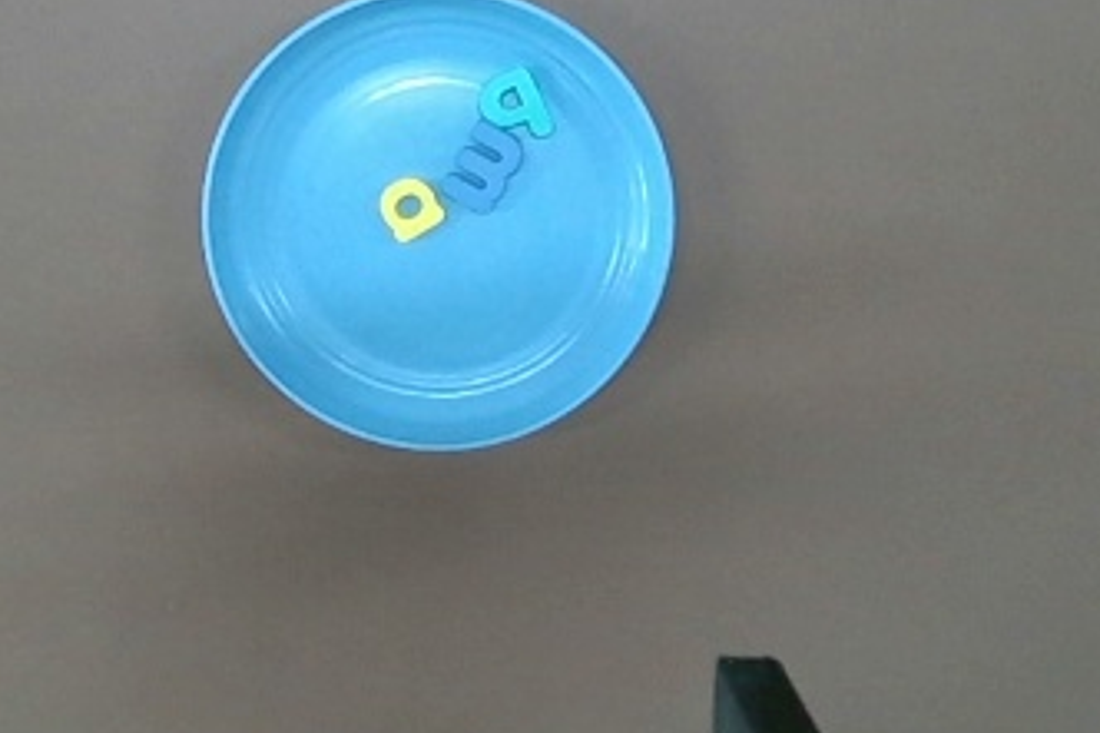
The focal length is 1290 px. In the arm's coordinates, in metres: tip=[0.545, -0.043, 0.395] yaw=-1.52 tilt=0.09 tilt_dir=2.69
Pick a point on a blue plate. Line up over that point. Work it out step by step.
Blue plate: at (435, 177)
Going straight down, the gripper lands at: (435, 193)
Offset right in the picture ≈ 0.000 m
Offset up in the picture ≈ 0.007 m
Picture right, in the arm's axes = (cos(yaw), sin(yaw)) = (cos(-1.52), sin(-1.52)) = (0.051, -0.999)
Picture up, in the arm's axes = (-sin(yaw), cos(yaw)) = (0.999, 0.051)
Move = offset right * picture right + offset up * picture up = 0.000 * (0.051, -0.999) + 0.007 * (0.999, 0.051) = (0.007, 0.000) m
Target = tip + move = (0.545, -0.043) + (0.007, 0.000) = (0.552, -0.043) m
Length of the move = sqrt(0.007^2 + 0.000^2) = 0.007 m
Lined up to begin with (within 0.02 m)? 0.007 < 0.02, so yes
